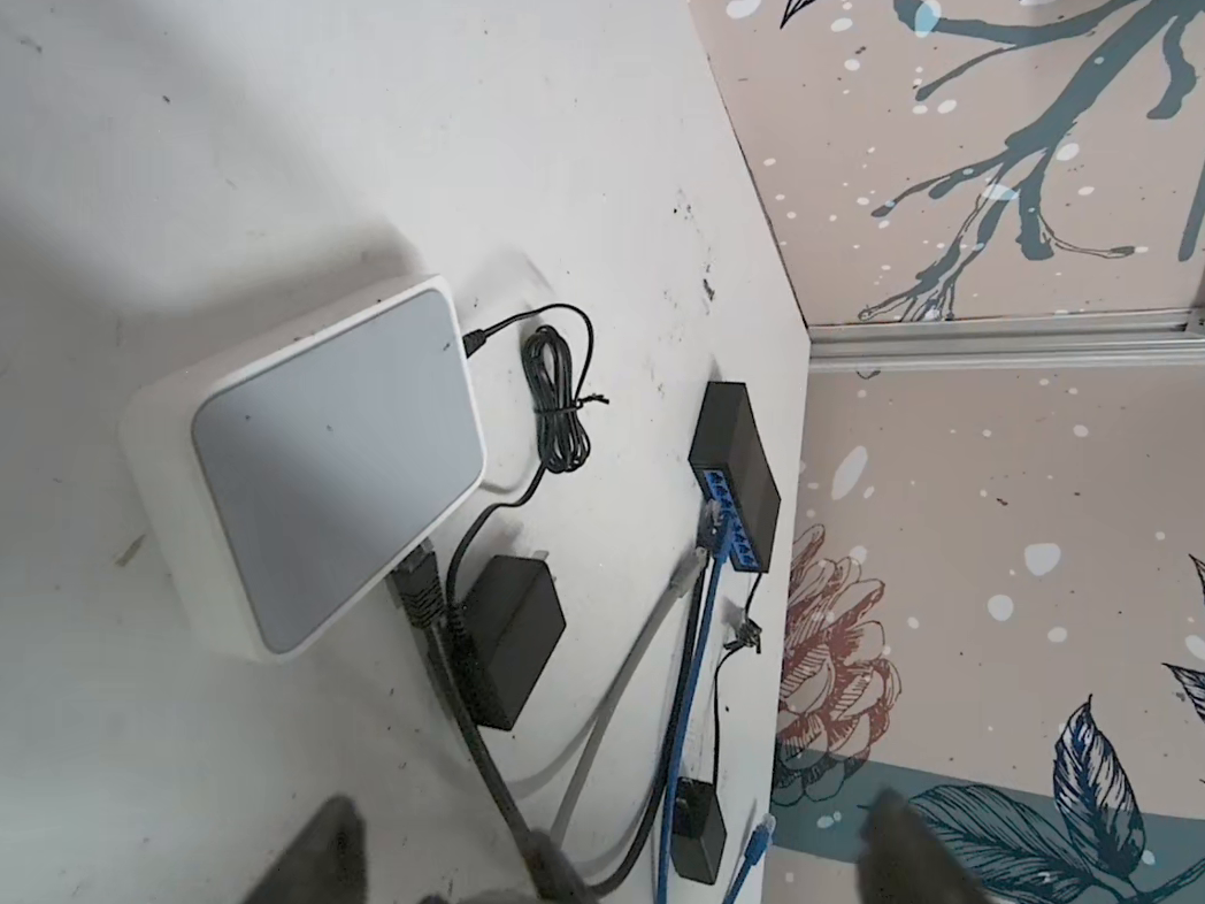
### How wide do my fingers need to spread to hold the white router? Report lengths in centimetres. Just the number.
7.1

### How do the black adapter at pixel (511, 631) and the white router compare, which is closer to the camera?
white router

### Work out how long the white router is. Report lengths in centimetres. Just the number.
10.2

